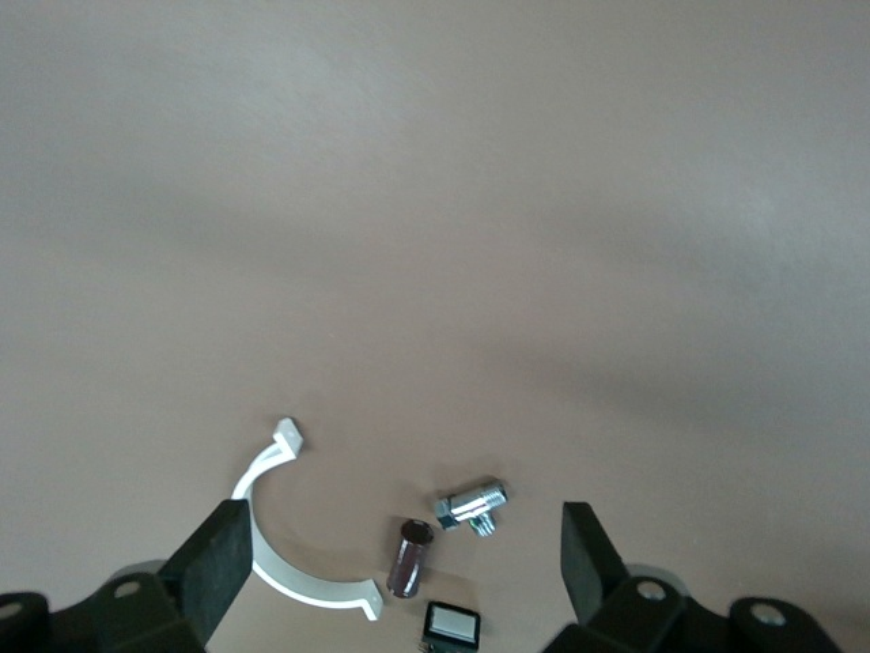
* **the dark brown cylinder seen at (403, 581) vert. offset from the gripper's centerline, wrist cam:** Down 17.3 cm.
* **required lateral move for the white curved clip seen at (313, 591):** Left.
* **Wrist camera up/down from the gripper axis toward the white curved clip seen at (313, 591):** Down.
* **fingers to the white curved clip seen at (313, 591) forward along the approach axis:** 29.3 cm.
